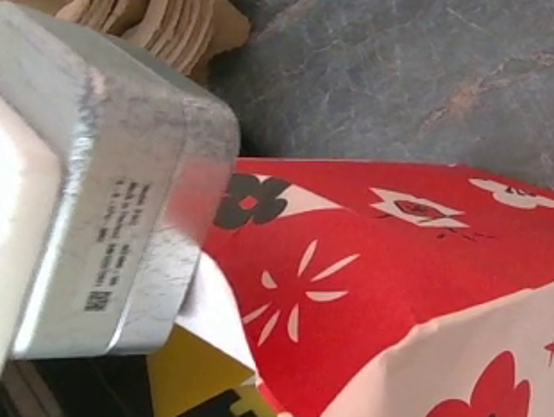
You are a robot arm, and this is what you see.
### Please tell me whether point (52,95) or point (504,398) is farther from the camera.
Point (504,398), it's more distant.

### Which is closer to where the photo was taken from, point (95,194) or point (31,376)?
Closer: point (95,194)

### what's the real distance point (125,238) to point (95,194)
[inches]
Roughly 0.3 inches.

### Can you estimate how far point (131,102) is from point (43,36) (inches)?
About 0.6 inches, straight-line.

### Could you check if point (131,102) is closer to the camera than 7.8 inches? Yes or no?
yes

### So how far away from us is point (43,36) in this picture (inches)?
3.7 inches or so.

### Depth to point (125,238), please. [inches]
Roughly 3.9 inches.

